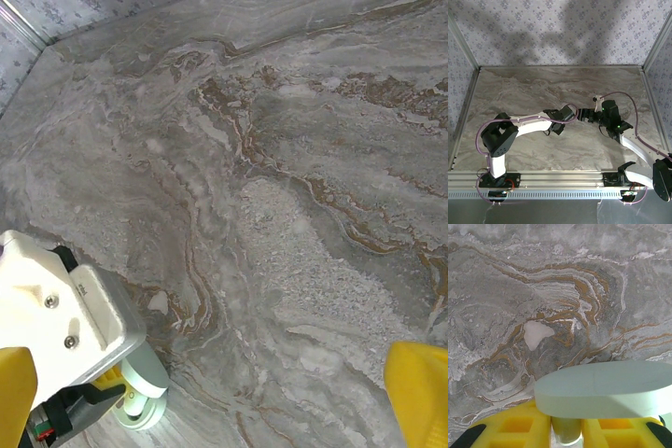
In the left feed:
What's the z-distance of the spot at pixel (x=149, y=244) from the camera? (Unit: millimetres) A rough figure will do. Depth: 329 mm.
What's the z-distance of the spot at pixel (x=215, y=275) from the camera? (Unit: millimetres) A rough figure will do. Depth: 282 mm.
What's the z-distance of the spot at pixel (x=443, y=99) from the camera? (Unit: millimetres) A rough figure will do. Depth: 260 mm.
